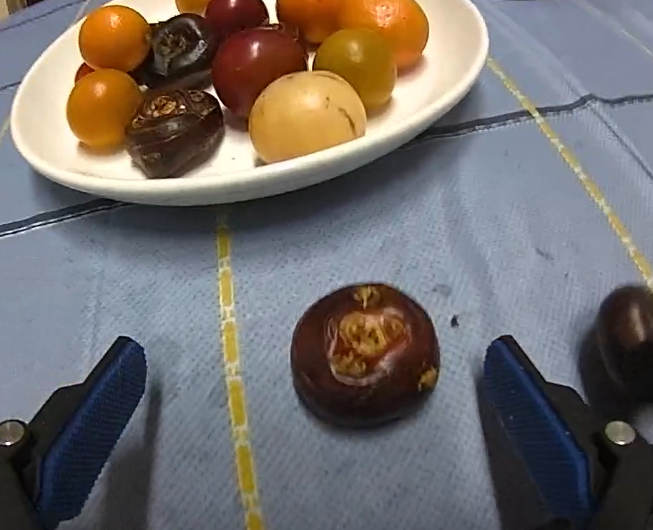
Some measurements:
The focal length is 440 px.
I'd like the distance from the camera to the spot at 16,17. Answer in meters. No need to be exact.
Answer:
Approximately 0.37m.
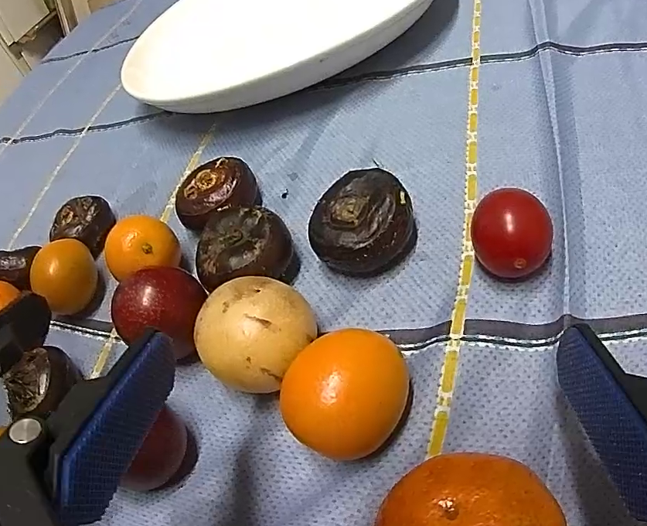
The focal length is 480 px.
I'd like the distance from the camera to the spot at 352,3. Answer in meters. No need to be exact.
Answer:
Approximately 0.31m.
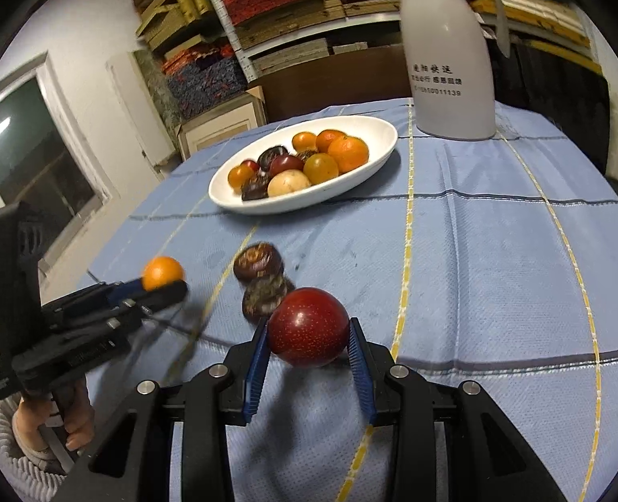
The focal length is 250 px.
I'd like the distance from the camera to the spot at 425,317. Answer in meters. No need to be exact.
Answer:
Approximately 0.14m.
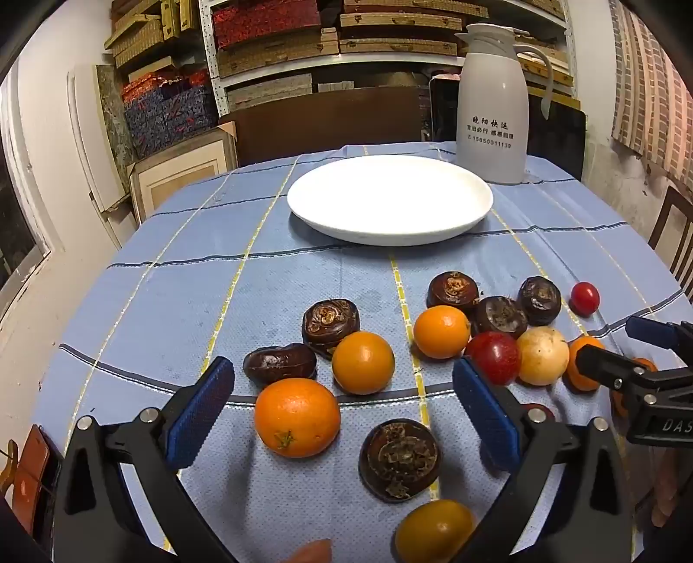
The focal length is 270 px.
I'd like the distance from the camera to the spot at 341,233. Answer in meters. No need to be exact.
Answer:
Approximately 0.24m.
